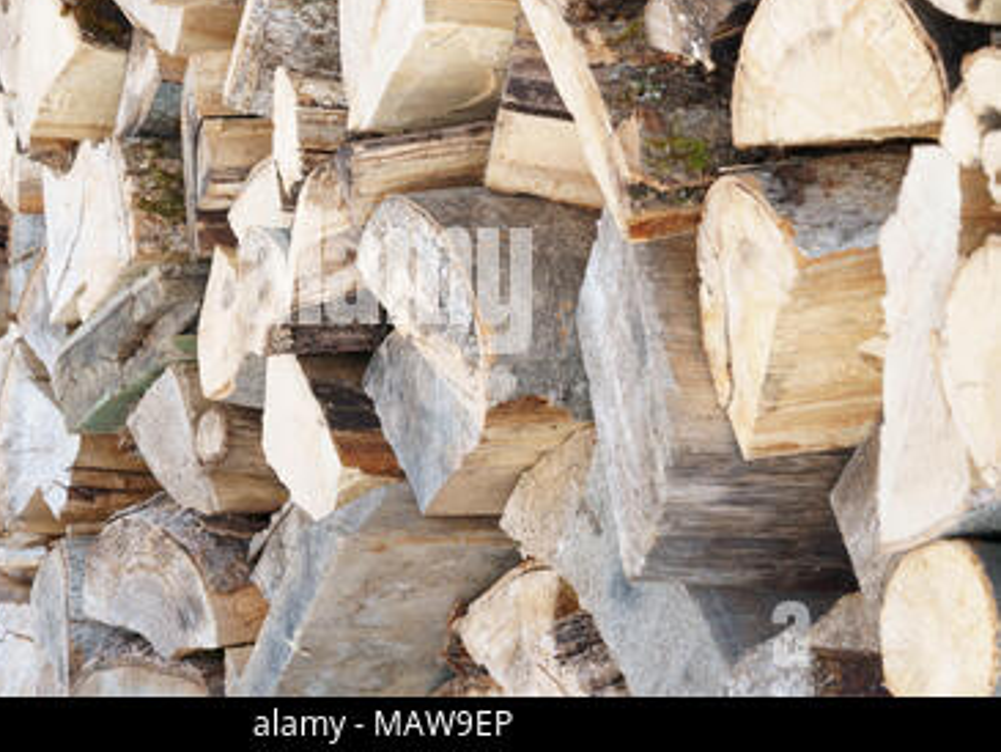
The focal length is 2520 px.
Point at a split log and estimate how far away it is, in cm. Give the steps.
Position in the image: (689, 440)
Opposite edges: (599, 226), (777, 588)
Apparent span = sqrt((777 - 599)^2 + (588 - 226)^2) = 403 px
Physical span: about 20.0 cm
Depth = focal length * physical span / apparent span = 2520 * 20.0 / 403 = 125.1 cm
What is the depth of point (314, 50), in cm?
163.4
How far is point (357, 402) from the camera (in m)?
1.594
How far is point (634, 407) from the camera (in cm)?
126.3
